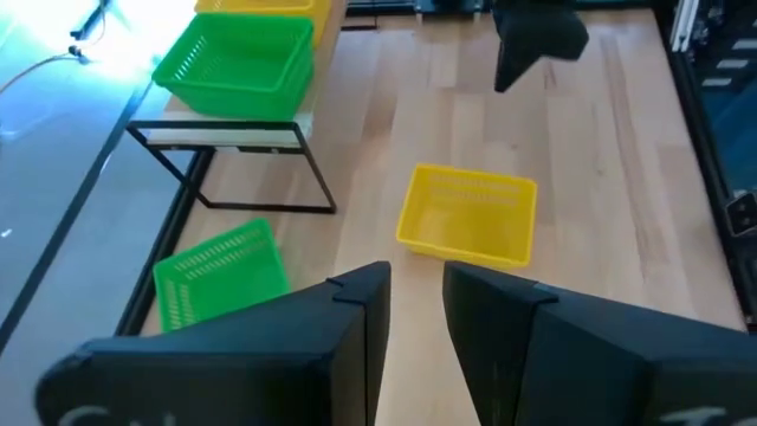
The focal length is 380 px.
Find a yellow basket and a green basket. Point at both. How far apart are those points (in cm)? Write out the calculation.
Yellow basket: at (468, 208), depth ≈ 52.7 cm
Green basket: at (221, 277), depth ≈ 52.1 cm
Difference across the image ≈ 35.1 cm
Depth difference = 52.7 - 52.1 = 0.6 cm
Straight-line distance = sqrt(difference across the image^2 + depth difference^2) = sqrt(35.1^2 + 0.6^2) = 35.1 cm
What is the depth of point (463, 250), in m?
0.496
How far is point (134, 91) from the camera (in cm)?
224.4
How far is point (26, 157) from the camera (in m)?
2.061
